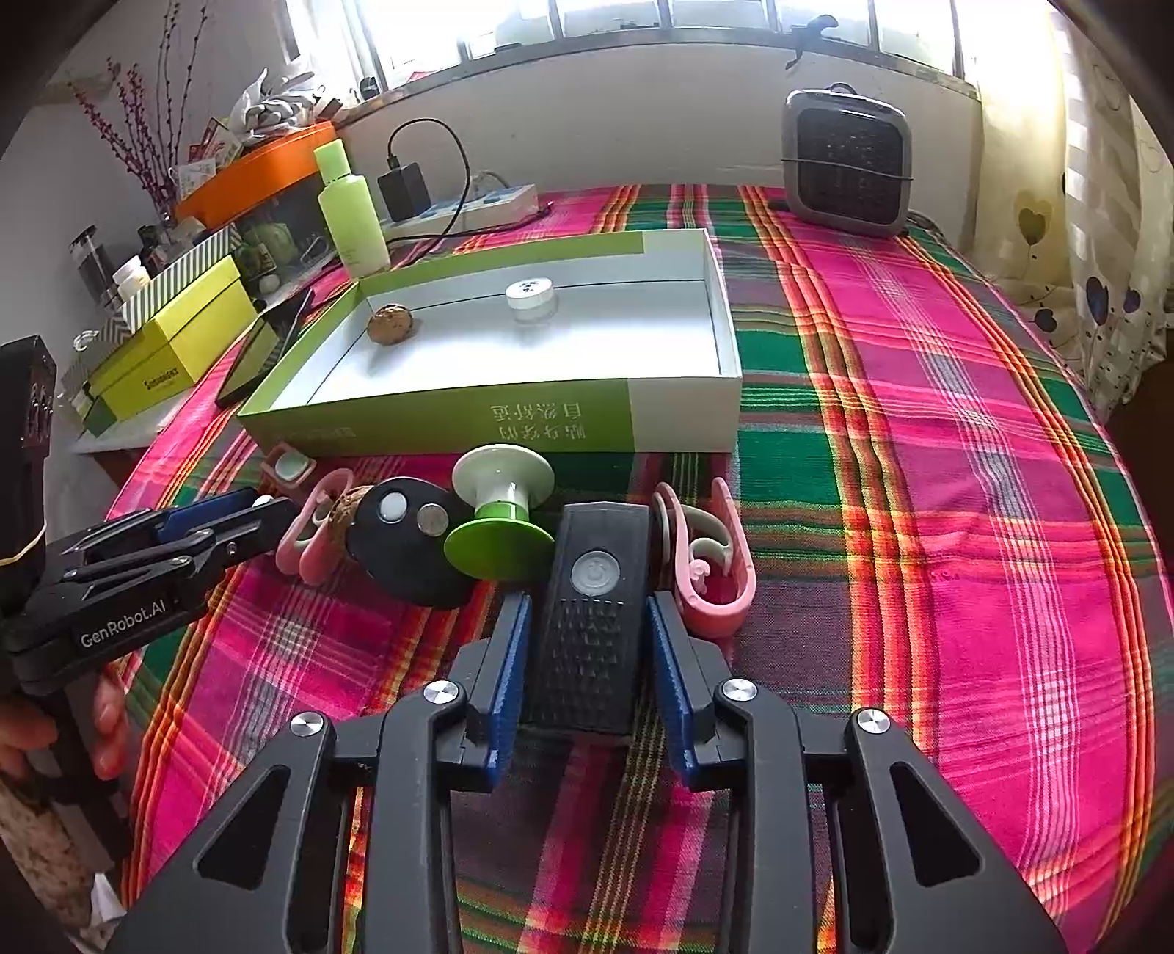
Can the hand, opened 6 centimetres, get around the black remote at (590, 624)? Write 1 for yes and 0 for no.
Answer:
1
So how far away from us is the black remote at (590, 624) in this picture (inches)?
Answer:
4.2 inches
